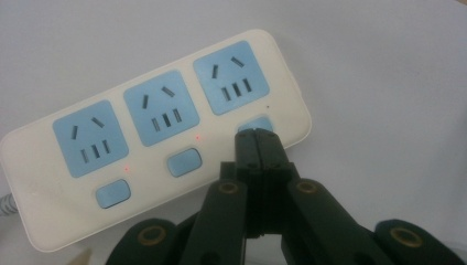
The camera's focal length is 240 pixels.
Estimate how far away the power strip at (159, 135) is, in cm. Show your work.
Physical size ≈ 16.3 cm
Edge pixels: (15, 199), (292, 78)
Size in the image = √((292 − 15)² + (199 − 78)²) = 302 px
Distance from the camera = focal length × physical size ÷ size in the image = 240 × 16.3 ÷ 302 = 13.0 cm
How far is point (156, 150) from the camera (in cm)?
12.9
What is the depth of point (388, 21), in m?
0.168
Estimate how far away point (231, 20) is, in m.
0.166
